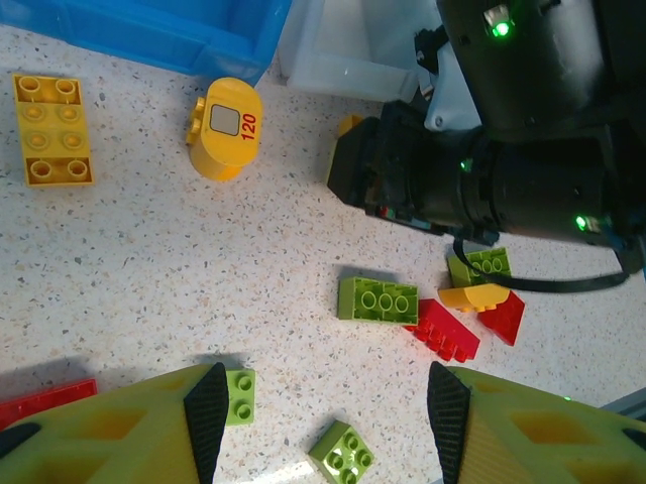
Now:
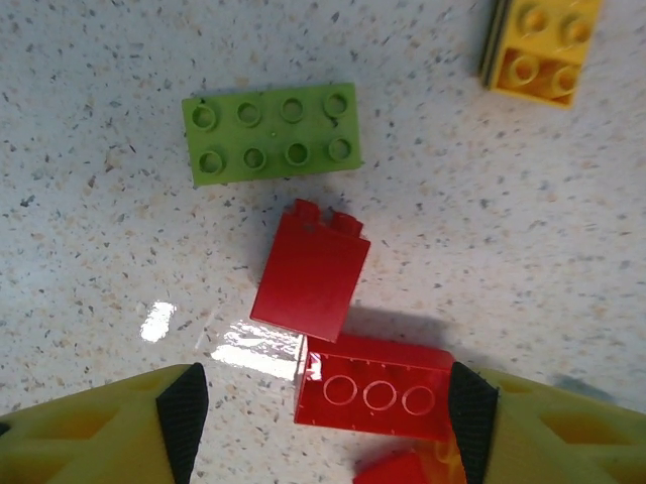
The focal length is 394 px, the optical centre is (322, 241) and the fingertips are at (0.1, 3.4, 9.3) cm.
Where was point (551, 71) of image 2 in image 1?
[64, 165]
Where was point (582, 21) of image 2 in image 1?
[72, 134]
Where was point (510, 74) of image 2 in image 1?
[32, 173]
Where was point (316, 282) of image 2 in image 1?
out of view
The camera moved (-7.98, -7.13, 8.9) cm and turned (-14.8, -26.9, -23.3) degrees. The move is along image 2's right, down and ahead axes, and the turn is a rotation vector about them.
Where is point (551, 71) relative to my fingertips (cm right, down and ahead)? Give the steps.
Same point in image 1: (64, 165)
Lens distortion: small
Without the rotation = (64, 165) rotated by (14.8, 26.9, 23.3) degrees = (327, 14)
Parallax in x = 327 − 551 = -224 px
Pixels from centre = 327 − 322 = 5 px
Depth = (focal length × move right − pixels from centre × move ahead) ÷ parallax = (394 × (-7.98) − 5 × 8.9) ÷ (-224) = (-3144.12 − 44.5) ÷ (-224) = -3188.62 ÷ (-224) = 14.2 cm
Right of the camera ≈ 8.4 cm
Down from the camera ≈ -6.2 cm
Offset = (right, down, depth) − fingertips = (8.4, -6.2, 14.2) − (0.1, 3.4, 9.3) = (8.3, -9.6, 4.9) cm
Between the fingers? no
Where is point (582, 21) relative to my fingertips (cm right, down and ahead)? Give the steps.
Same point in image 1: (72, 134)
Lens distortion: small
Without the rotation = (72, 134) rotated by (14.8, 26.9, 23.3) degrees = (343, -17)
Parallax in x = 343 − 582 = -239 px
Pixels from centre = 343 − 322 = 21 px
Depth = (focal length × move right − pixels from centre × move ahead) ÷ parallax = (394 × (-7.98) − 21 × 8.9) ÷ (-239) = (-3144.12 − 186.9) ÷ (-239) = -3331.02 ÷ (-239) = 13.9 cm
Right of the camera ≈ 9.3 cm
Down from the camera ≈ -7.9 cm
Offset = (right, down, depth) − fingertips = (9.3, -7.9, 13.9) − (0.1, 3.4, 9.3) = (9.2, -11.3, 4.6) cm
Between the fingers? no
